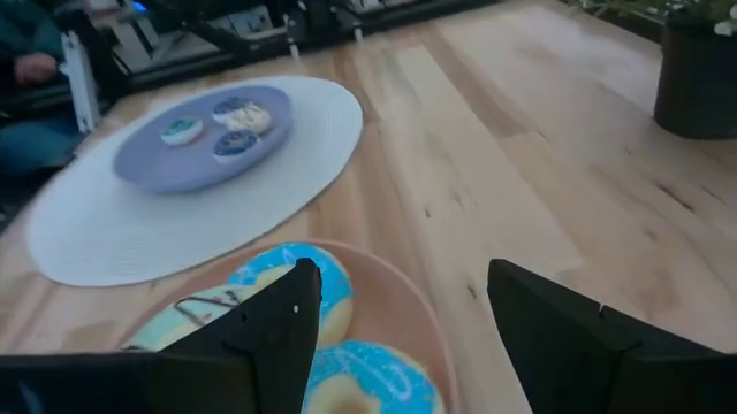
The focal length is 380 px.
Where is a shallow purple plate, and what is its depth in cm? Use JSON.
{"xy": [165, 168], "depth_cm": 39.2}
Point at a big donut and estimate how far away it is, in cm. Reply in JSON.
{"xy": [272, 263], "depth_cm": 22.4}
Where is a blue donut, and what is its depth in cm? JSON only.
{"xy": [366, 378], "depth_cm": 15.9}
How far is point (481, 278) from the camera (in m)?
0.23
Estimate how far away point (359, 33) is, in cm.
59.4
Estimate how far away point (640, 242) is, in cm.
22.8
